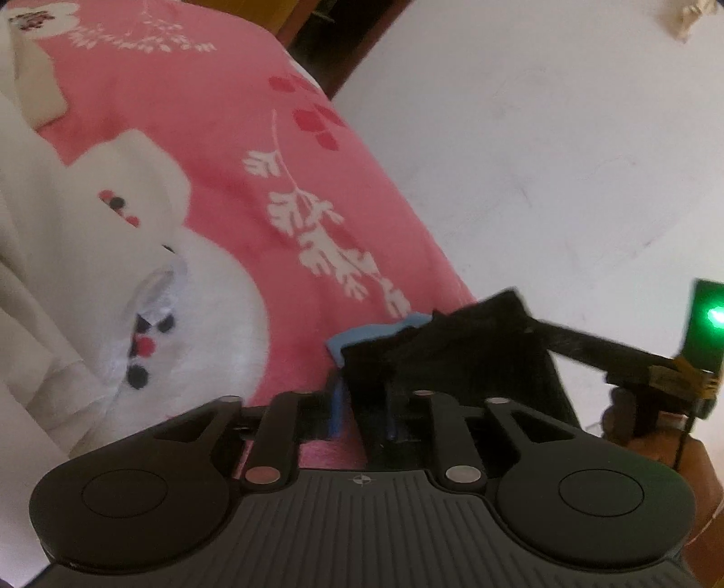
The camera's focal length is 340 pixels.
Q1. the camera and the black garment @ column 453, row 358 more than 90 mm apart?
A1. yes

Q2. camera to the pink floral bedspread @ column 254, row 118 distance pls
Give it in millimetres.
A2. approximately 285 mm

Q3. The spot at pixel column 394, row 232 further away than the spot at pixel column 294, row 34?
A3. no

Q4. Nearer to camera: the spot at pixel column 431, row 301, or the spot at pixel column 207, row 136?
A4. the spot at pixel column 207, row 136

Q5. What's the z-distance of the spot at pixel column 324, row 378 from the camera (millimetres)?
A5. approximately 180 mm

